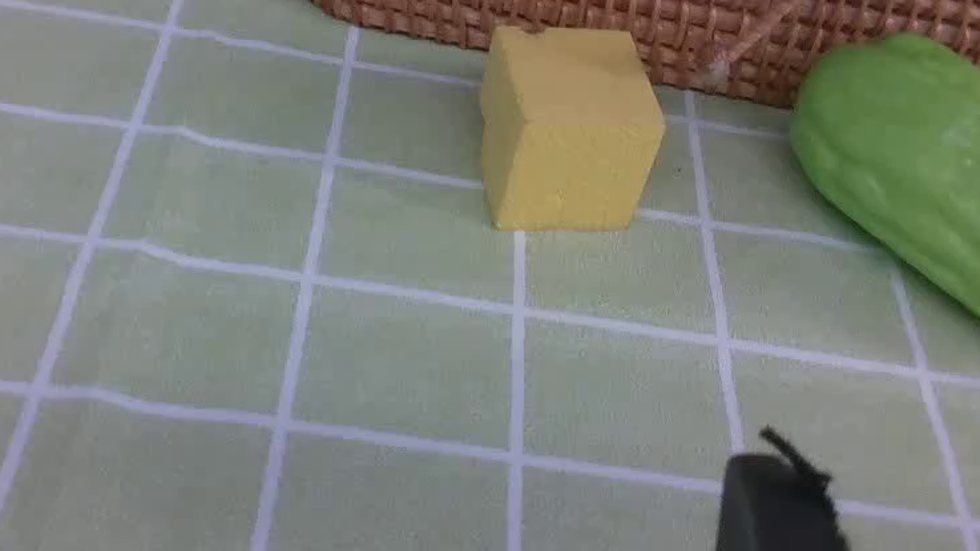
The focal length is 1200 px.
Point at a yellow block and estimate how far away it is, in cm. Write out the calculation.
Pixel: (572, 139)
Edges: (573, 29), (573, 229)
Size in pixels = 229 - 29 = 200 px
Physical size ≈ 4.8 cm
Depth = focal length × physical size / size in pixels = 1200 × 4.8 / 200 = 28.8 cm
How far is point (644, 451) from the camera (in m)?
0.253
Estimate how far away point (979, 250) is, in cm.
27.8
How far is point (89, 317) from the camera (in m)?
0.248
